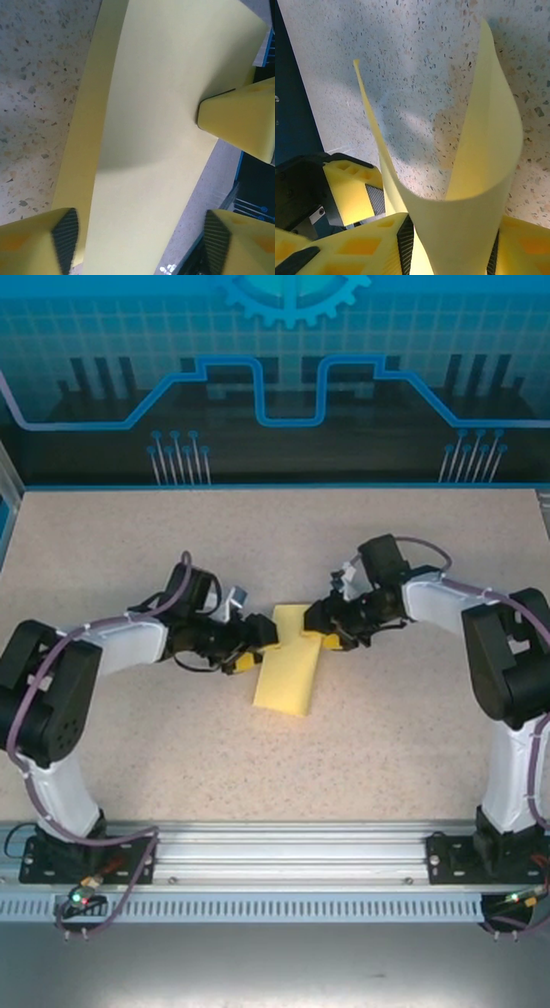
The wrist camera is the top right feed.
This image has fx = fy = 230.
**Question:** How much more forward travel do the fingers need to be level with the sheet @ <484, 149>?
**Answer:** roughly 0.043 m

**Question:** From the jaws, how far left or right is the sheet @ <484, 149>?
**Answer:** 0.021 m right

